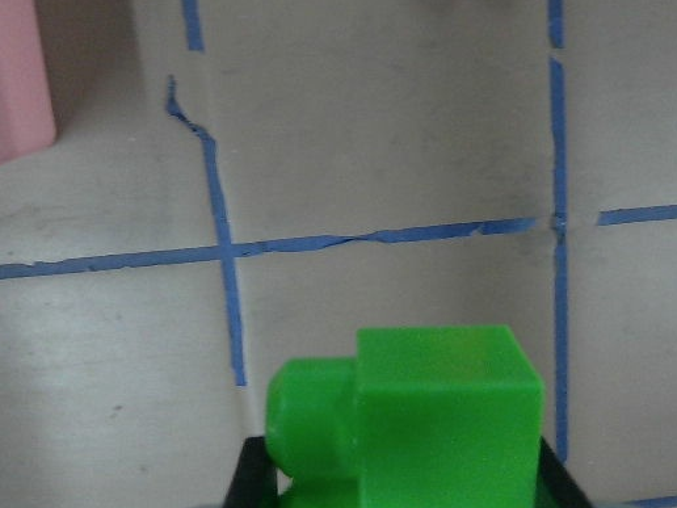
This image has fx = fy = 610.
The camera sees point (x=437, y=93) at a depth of 407 mm.
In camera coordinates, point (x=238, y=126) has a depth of 408 mm.
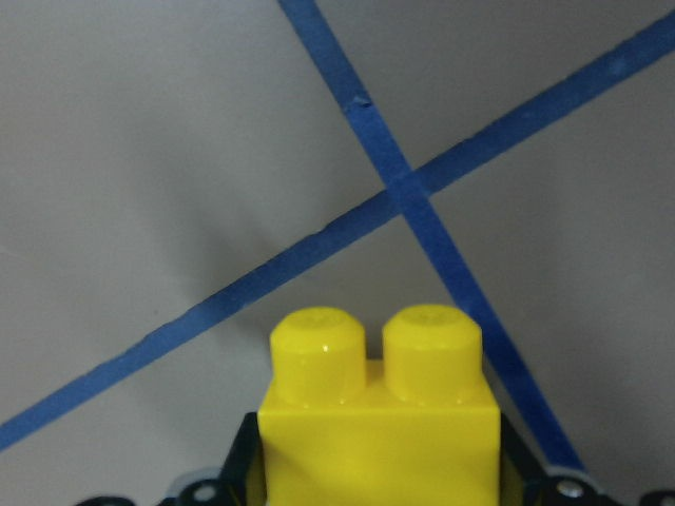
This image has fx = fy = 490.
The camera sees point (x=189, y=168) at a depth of 171 mm.
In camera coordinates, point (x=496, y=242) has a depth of 166 mm.
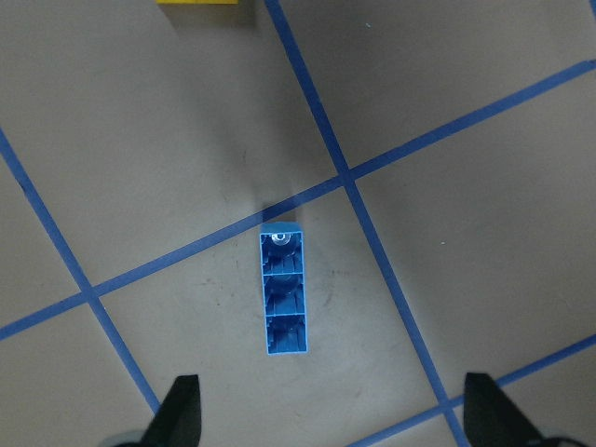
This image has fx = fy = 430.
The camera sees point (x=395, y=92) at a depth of 350 mm.
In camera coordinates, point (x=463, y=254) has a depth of 380 mm.
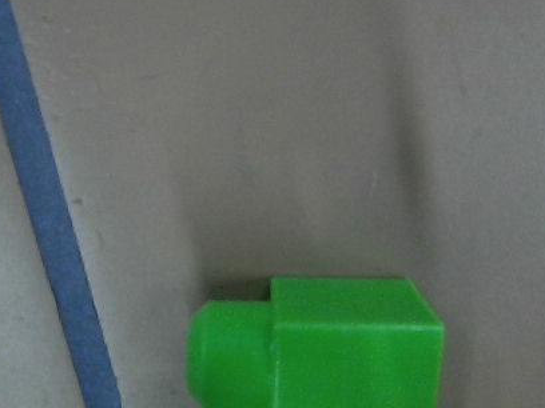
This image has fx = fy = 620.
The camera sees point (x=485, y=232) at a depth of 166 mm.
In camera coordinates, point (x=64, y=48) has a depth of 150 mm.
